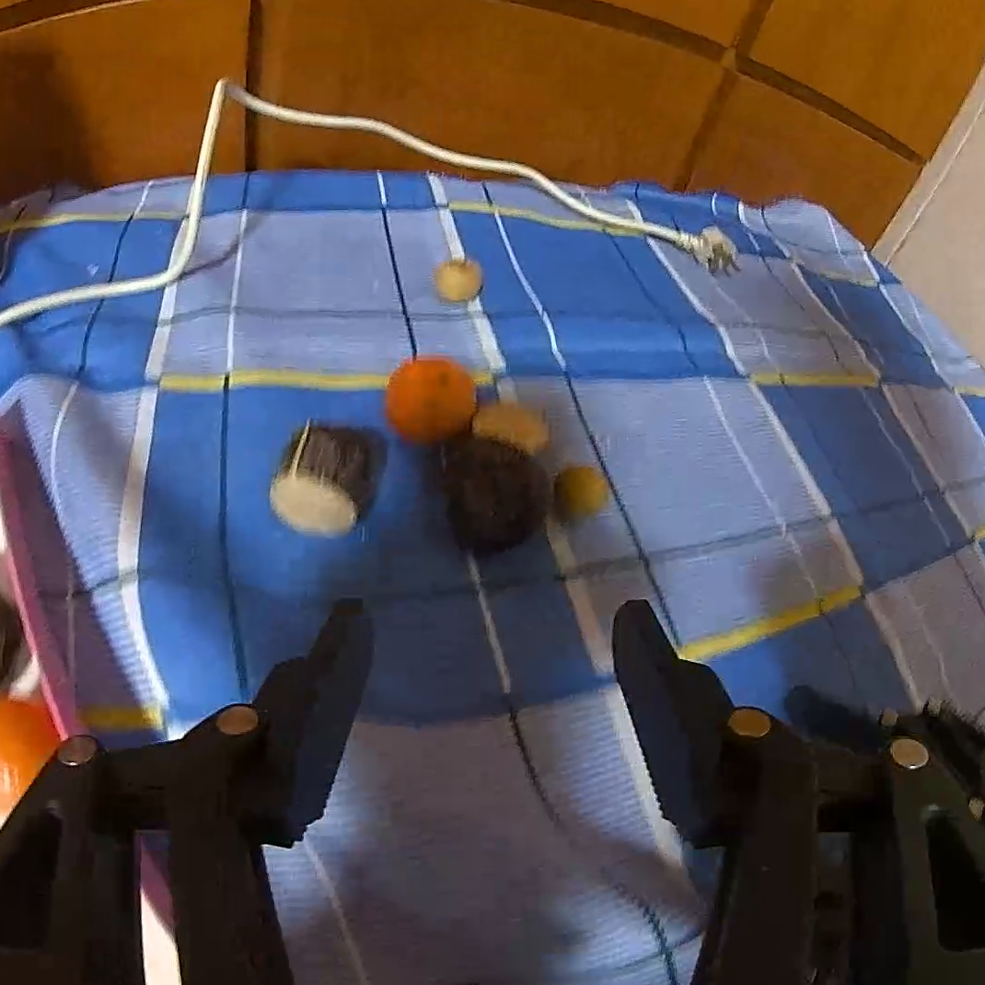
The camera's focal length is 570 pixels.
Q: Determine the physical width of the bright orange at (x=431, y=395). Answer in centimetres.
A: Best guess: 3.7 centimetres.
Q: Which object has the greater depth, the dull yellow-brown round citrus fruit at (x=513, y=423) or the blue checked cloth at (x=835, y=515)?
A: The blue checked cloth is further.
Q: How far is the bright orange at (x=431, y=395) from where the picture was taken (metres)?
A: Looks like 0.224 metres.
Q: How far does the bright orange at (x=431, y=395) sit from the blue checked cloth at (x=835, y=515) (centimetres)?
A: I get 23.7 centimetres.
